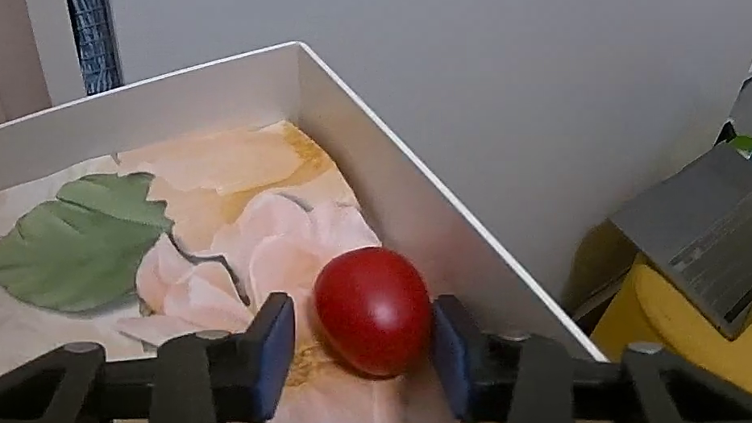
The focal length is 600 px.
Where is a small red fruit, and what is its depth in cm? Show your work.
Position in the image: (372, 309)
Opposite edges: (364, 248), (384, 380)
Size in the image = sqrt((384 - 364)^2 + (380 - 248)^2) = 134 px
Physical size ≈ 3.5 cm
Distance = focal length * physical size / size in the image = 600 * 3.5 / 134 = 15.7 cm
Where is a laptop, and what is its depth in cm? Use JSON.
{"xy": [747, 234], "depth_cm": 64.1}
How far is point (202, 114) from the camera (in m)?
0.20
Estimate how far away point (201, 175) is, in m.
0.20
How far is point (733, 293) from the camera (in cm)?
57.1
